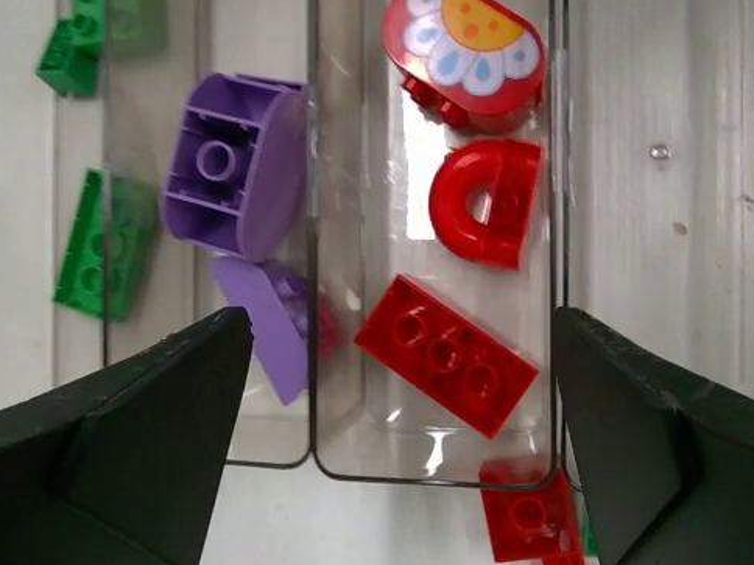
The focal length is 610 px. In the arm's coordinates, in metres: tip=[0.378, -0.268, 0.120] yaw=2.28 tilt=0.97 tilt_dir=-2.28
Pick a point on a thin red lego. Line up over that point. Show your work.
Thin red lego: pixel (418, 335)
Going straight down, the gripper lands at: (454, 311)
Error right in the picture ≈ -0.013 m
Error up in the picture ≈ -0.010 m
Picture right, in the arm's axes = (cos(yaw), sin(yaw)) = (cos(2.28), sin(2.28)) = (-0.651, 0.759)
Picture up, in the arm's axes = (-sin(yaw), cos(yaw)) = (-0.759, -0.651)
Move = error right · picture right + error up · picture up = -0.013 · (-0.651, 0.759) + (-0.010) · (-0.759, -0.651) = (0.016, -0.003) m
Target = tip + move = (0.378, -0.268) + (0.016, -0.003) = (0.394, -0.271) m
Distance to move = √(0.016² + (-0.003)²) = 0.016 m
Lined up to begin with (within 0.02 m)? 0.016 < 0.02, so yes
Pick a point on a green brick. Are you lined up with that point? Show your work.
Green brick: pixel (67, 70)
Going straight down, the gripper lands at: (454, 311)
Error right in the picture ≈ -0.173 m
Error up in the picture ≈ 0.108 m
Picture right, in the arm's axes = (cos(yaw), sin(yaw)) = (cos(2.28), sin(2.28)) = (-0.651, 0.759)
Picture up, in the arm's axes = (-sin(yaw), cos(yaw)) = (-0.759, -0.651)
Move = error right · picture right + error up · picture up = -0.173 · (-0.651, 0.759) + 0.108 · (-0.759, -0.651) = (0.031, -0.202) m
Target = tip + move = (0.378, -0.268) + (0.031, -0.202) = (0.409, -0.470) m
Distance to move = √(0.031² + (-0.202)²) = 0.204 m
Lined up (within 0.02 m)? 0.204 ≥ 0.02, so no
